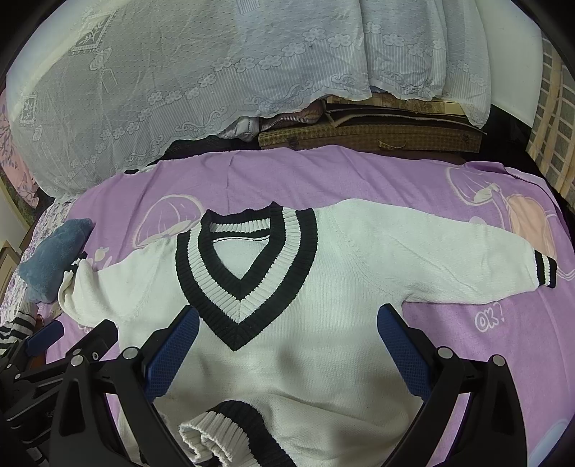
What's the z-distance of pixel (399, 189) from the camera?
The camera is separated from pixel (399, 189) by 30.2 cm.
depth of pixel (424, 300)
The picture puts pixel (424, 300) at a depth of 21.3 cm.
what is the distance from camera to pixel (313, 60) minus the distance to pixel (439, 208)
The distance from the camera to pixel (313, 60) minus the distance to pixel (439, 208) comes out to 9.2 cm.
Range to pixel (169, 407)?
From the viewpoint of this photo, pixel (169, 407) is 16.2 cm away.
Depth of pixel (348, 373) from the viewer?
The distance from the camera to pixel (348, 373) comes out to 17.5 cm.
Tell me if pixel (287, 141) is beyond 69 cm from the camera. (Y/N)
N
